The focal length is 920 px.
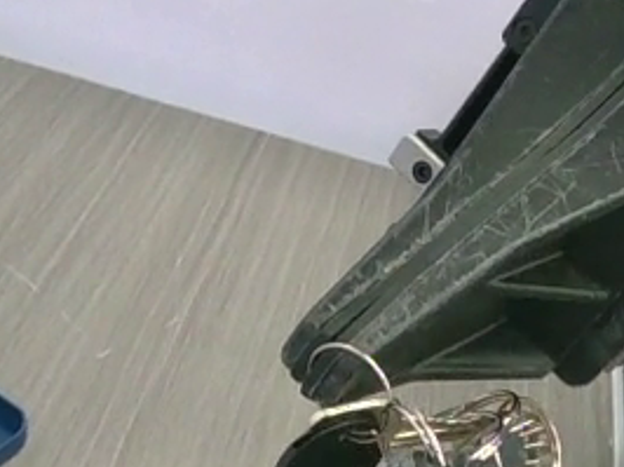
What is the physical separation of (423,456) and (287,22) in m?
0.664

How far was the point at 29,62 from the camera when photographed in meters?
0.847

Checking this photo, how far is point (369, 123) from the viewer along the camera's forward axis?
2.622 ft

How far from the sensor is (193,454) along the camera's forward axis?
514mm

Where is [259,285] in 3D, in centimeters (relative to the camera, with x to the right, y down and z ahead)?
(-3.4, 3.6, 63.5)

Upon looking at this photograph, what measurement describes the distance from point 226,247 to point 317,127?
193 mm

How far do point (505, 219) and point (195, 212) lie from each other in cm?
53.1

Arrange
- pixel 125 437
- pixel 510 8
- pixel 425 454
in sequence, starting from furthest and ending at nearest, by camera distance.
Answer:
pixel 510 8 → pixel 125 437 → pixel 425 454

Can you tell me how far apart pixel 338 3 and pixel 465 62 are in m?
0.108

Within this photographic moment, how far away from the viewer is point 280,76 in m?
0.797

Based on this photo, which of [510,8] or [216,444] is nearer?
[216,444]

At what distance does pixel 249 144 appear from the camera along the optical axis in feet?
2.521

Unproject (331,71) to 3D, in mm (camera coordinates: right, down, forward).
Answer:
(19, -130, 784)

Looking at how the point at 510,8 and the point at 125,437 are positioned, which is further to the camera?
the point at 510,8

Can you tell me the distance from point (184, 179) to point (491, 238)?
562 mm

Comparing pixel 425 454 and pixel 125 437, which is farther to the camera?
pixel 125 437

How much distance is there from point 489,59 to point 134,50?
29.3 cm

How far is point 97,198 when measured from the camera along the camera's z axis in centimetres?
67.9

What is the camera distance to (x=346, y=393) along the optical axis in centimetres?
15.9

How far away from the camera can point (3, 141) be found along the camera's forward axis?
0.712m

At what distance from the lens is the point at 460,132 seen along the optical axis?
240 millimetres

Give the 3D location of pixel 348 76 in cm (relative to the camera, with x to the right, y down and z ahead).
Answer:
(3.2, -12.7, 78.1)

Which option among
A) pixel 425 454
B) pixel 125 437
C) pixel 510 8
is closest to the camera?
pixel 425 454
